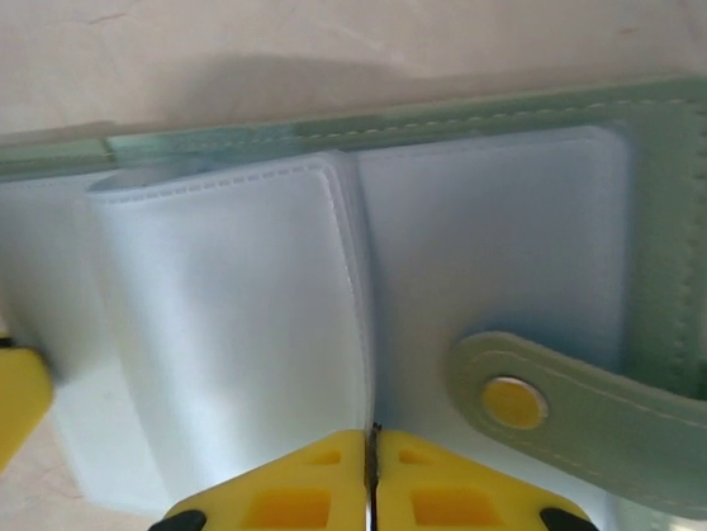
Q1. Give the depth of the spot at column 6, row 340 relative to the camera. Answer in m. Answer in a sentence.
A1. In this image, the depth of the spot at column 6, row 340 is roughly 0.134 meters.

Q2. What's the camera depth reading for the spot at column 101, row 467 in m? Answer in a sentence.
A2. In this image, the depth of the spot at column 101, row 467 is roughly 0.143 meters.

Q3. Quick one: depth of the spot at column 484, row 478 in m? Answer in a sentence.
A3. The camera sees the spot at column 484, row 478 at a depth of 0.070 meters.

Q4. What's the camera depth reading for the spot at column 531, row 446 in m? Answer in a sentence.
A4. The spot at column 531, row 446 lies at roughly 0.078 meters from the camera.

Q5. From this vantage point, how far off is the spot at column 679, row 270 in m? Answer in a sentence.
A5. From where the picture was taken, the spot at column 679, row 270 is about 0.069 meters away.

